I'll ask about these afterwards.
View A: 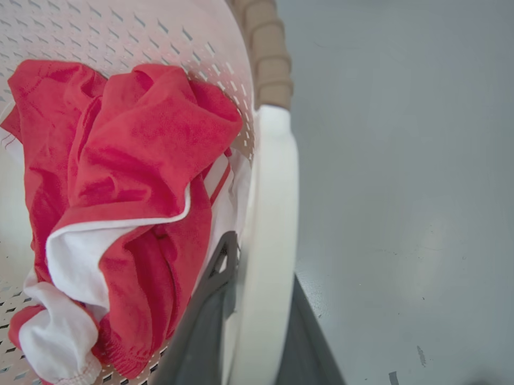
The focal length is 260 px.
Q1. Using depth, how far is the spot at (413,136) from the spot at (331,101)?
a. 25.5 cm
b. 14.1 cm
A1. b.

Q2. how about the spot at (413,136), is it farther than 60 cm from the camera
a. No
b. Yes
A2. a.

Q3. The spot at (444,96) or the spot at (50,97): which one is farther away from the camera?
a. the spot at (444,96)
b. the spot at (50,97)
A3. a.

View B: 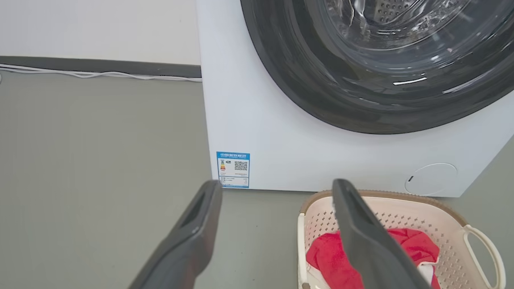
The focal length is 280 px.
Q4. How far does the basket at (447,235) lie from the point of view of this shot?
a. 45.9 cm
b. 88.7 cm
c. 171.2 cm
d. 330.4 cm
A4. a.

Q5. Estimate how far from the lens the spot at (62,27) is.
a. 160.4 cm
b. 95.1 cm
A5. b.

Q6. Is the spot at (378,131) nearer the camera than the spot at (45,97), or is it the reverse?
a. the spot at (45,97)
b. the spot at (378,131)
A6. b.

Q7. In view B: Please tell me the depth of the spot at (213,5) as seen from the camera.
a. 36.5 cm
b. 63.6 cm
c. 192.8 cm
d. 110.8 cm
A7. a.

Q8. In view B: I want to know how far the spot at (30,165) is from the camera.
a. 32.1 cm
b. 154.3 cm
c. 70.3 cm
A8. c.

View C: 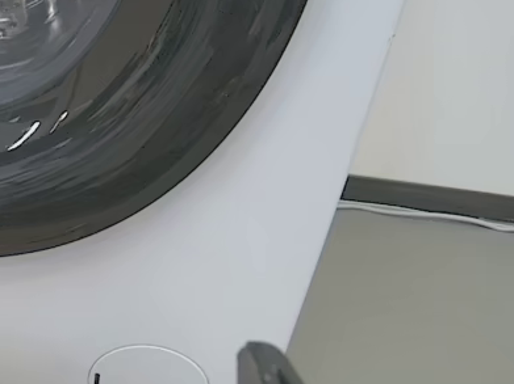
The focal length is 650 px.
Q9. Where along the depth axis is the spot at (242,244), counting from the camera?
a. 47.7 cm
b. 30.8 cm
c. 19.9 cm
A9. a.

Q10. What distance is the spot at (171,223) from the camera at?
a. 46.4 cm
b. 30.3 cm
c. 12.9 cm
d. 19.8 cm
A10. a.

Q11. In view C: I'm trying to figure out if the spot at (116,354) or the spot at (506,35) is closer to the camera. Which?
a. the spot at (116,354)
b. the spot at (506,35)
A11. a.

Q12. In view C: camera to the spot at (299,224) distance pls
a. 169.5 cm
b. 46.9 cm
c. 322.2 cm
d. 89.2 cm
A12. b.

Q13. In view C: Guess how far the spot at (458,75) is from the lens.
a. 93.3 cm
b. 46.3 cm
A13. a.

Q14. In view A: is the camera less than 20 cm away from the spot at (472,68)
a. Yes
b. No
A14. b.

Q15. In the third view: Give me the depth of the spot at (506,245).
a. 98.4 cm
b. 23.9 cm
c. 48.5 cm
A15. a.

